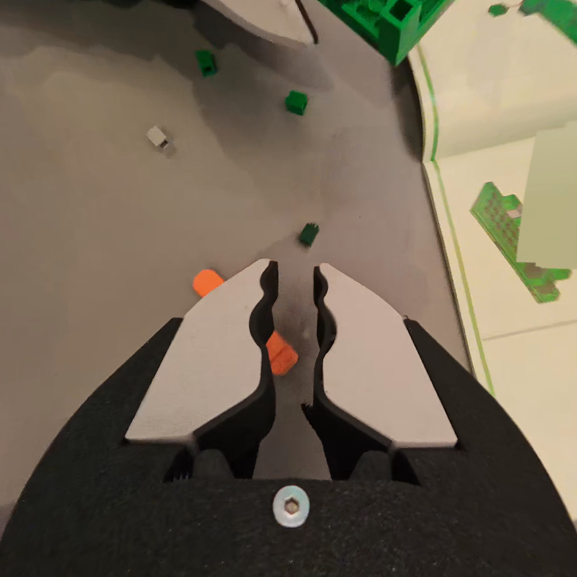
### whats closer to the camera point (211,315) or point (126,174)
point (211,315)

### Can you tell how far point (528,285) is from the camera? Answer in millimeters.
approximately 166 mm

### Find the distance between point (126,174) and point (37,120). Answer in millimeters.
approximately 68 mm

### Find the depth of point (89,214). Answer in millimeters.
approximately 193 mm

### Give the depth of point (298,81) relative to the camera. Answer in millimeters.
approximately 184 mm

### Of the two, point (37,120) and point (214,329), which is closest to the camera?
point (214,329)

